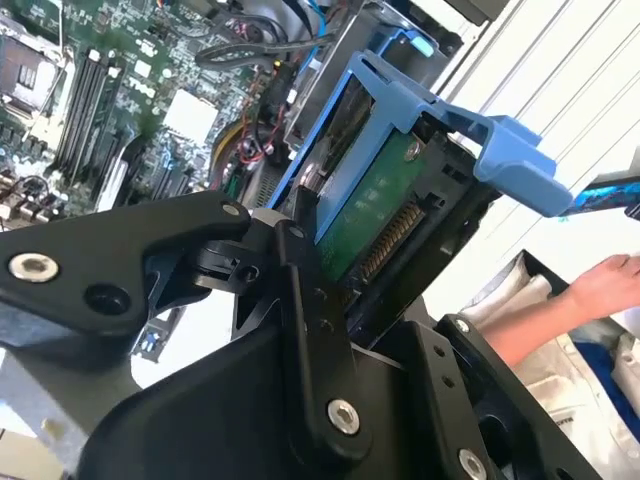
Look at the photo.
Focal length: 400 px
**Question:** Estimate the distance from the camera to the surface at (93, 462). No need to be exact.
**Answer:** 51 mm

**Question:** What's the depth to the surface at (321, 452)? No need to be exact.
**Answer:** 60 mm

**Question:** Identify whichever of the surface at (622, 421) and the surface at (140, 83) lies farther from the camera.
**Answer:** the surface at (622, 421)

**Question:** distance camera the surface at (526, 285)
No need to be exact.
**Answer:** 757 mm

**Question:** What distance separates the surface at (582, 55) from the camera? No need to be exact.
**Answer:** 404 mm

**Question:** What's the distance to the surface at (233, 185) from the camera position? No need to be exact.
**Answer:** 430 mm

